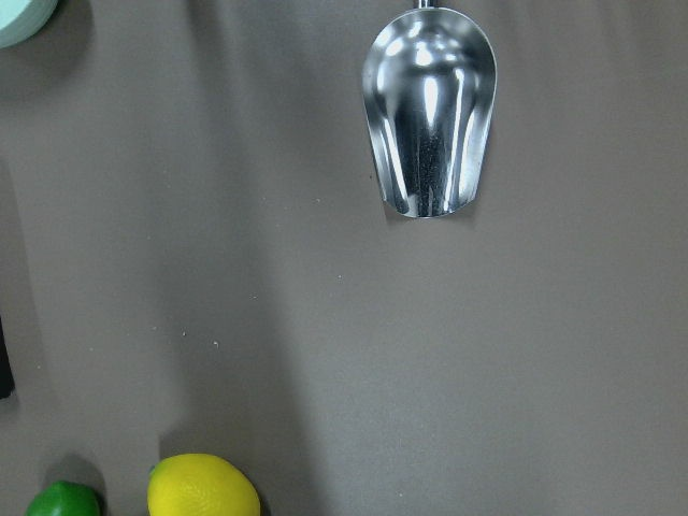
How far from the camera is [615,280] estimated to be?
1.289ft

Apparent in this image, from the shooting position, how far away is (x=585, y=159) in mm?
392

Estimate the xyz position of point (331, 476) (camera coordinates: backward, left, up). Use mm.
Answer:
(-401, 11, -178)

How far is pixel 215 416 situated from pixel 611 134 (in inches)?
15.25

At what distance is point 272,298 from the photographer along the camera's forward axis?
1.314 ft

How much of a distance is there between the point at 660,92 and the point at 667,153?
1.88 inches

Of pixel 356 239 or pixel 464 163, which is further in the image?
pixel 356 239

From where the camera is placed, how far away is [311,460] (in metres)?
0.401

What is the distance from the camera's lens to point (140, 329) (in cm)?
40.4

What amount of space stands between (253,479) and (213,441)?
4.5 centimetres

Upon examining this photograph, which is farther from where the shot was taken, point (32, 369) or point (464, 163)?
point (32, 369)

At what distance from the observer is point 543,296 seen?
394 millimetres

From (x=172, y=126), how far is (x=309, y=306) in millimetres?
183

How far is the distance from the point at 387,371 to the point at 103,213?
0.862 feet

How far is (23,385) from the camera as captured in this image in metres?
0.407

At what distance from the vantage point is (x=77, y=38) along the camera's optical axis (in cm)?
40.2

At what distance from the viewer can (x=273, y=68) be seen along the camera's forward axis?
0.399 m

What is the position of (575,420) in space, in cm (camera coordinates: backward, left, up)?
(-39.6, -18.3, -13.1)

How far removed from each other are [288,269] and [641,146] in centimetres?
29.5

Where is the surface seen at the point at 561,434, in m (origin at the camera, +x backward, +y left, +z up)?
(-0.396, -0.173, -0.142)

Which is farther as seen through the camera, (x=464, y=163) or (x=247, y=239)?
(x=247, y=239)
